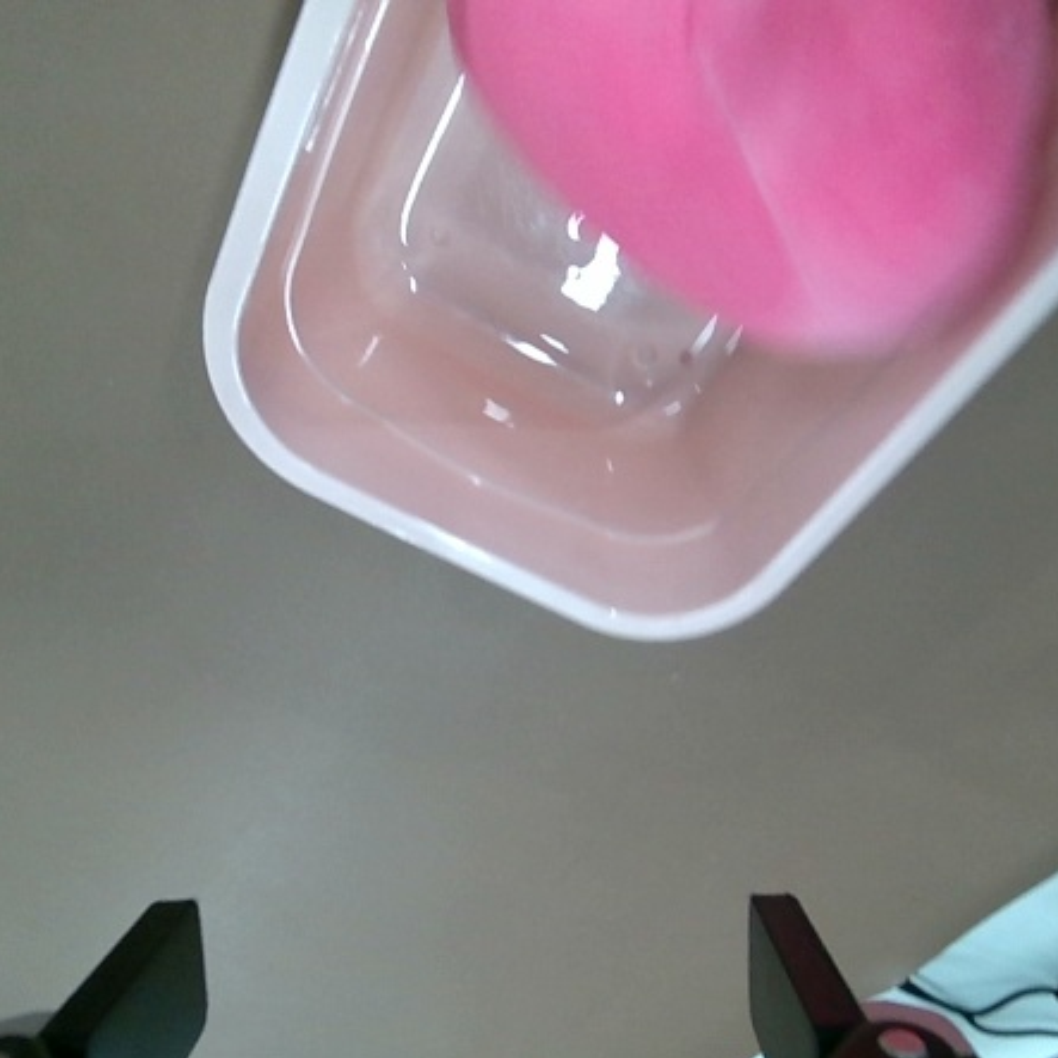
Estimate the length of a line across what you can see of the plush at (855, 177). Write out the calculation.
Real size ≈ 14.9 cm
Opposite edges: (543, 177), (1037, 177)
Size in the image = 1037 − 543 = 494 px
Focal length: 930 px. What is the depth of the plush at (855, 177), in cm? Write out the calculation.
Depth = focal length × real size / size in the image = 930 × 14.9 / 494 = 28.1 cm
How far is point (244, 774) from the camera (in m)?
0.673
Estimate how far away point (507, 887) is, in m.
0.736
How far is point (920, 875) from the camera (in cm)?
69.3
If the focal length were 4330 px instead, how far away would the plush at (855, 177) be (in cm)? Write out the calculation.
Depth = focal length × real size / size in the image = 4330 × 14.9 / 494 = 130.6 cm
